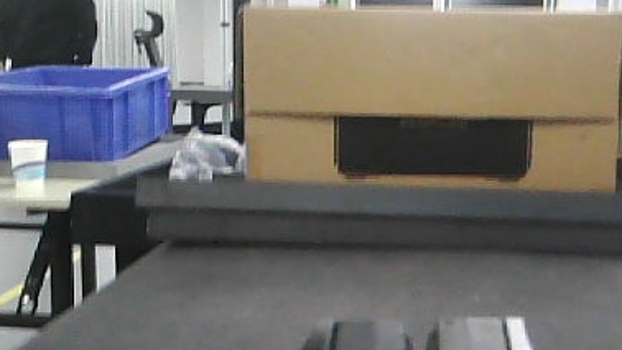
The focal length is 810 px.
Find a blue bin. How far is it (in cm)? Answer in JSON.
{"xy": [96, 112], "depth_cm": 156.7}
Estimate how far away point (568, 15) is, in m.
0.978
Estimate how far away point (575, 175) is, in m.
0.993
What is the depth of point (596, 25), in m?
0.964
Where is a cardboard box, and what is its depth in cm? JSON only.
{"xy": [369, 87], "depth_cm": 97.0}
